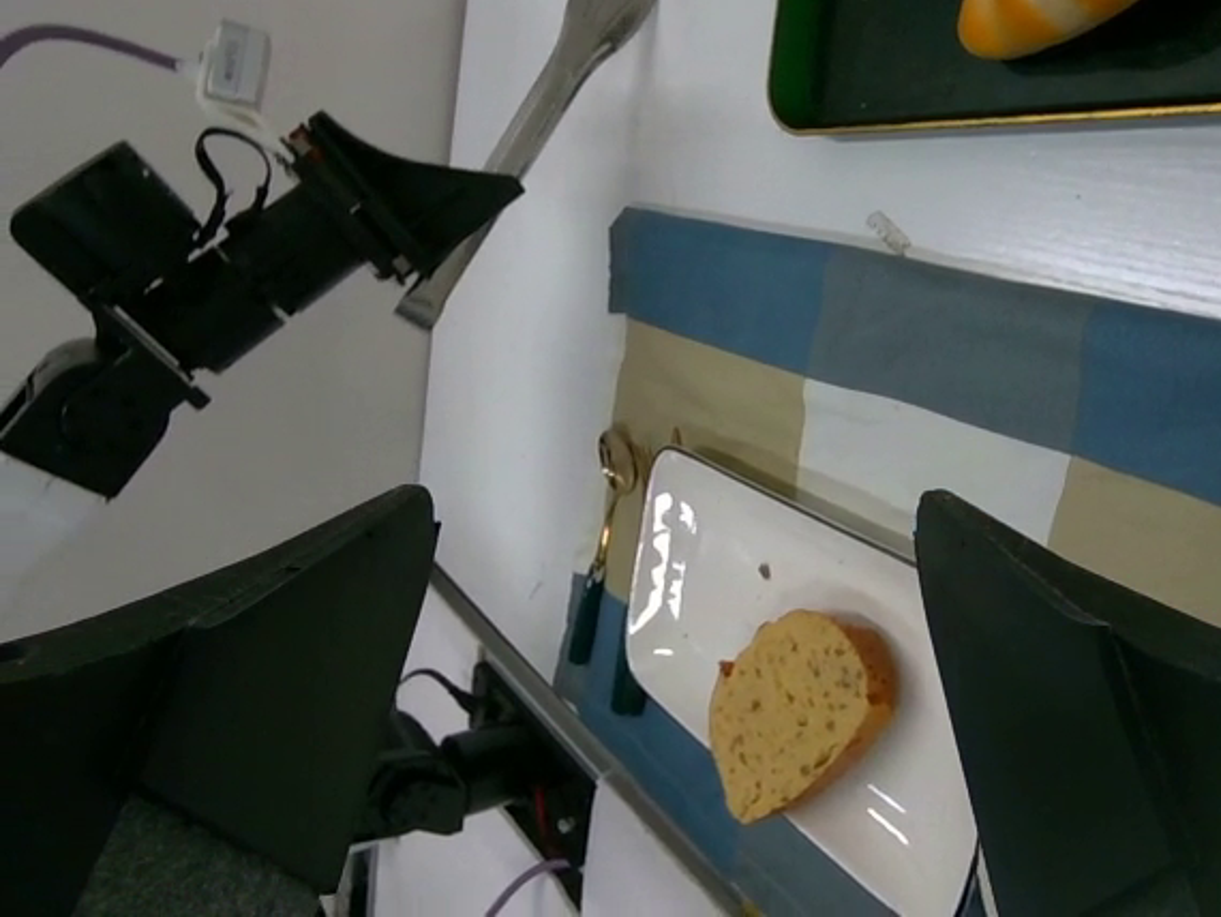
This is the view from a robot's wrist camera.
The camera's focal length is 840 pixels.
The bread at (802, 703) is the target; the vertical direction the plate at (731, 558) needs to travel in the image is down.
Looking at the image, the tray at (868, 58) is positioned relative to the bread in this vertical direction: up.
